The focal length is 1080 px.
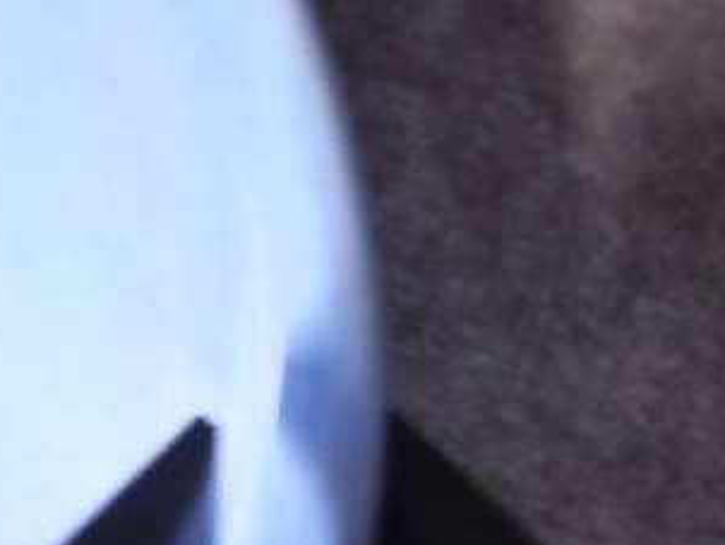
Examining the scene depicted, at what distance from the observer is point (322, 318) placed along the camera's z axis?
0.401ft

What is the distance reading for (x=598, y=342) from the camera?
0.372 feet

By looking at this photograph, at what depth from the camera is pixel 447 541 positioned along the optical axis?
9.4 centimetres

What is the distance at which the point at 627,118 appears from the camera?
0.353 ft

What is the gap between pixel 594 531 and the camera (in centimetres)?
11.8

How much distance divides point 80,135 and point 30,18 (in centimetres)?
1.7

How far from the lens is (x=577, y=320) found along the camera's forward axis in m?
0.114

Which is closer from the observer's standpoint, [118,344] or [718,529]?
[718,529]

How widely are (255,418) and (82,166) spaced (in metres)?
0.039

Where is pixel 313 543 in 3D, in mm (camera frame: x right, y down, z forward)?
(-6, 31, 126)

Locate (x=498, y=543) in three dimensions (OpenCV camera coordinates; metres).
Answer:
(0.011, 0.023, 0.095)

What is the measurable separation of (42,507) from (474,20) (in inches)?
3.48

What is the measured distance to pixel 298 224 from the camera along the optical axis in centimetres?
12.2

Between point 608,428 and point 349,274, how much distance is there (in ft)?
0.104

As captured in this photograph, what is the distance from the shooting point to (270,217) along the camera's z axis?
0.124 meters

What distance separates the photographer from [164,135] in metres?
0.129

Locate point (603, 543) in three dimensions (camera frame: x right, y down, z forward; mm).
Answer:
(25, 28, 117)

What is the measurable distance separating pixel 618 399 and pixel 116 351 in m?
0.062

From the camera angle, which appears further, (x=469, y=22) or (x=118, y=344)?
(x=118, y=344)

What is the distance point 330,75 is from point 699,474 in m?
0.057
